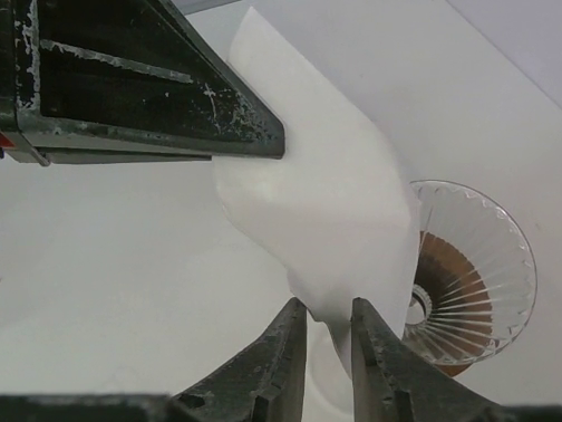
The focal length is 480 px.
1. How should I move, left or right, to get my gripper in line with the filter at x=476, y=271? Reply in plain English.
To line up with the filter at x=476, y=271, the gripper must shift right.
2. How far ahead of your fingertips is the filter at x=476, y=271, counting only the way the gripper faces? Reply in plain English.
Moving straight along its axis, the tool tip reaches the level of the filter at x=476, y=271 after 0.095 metres.
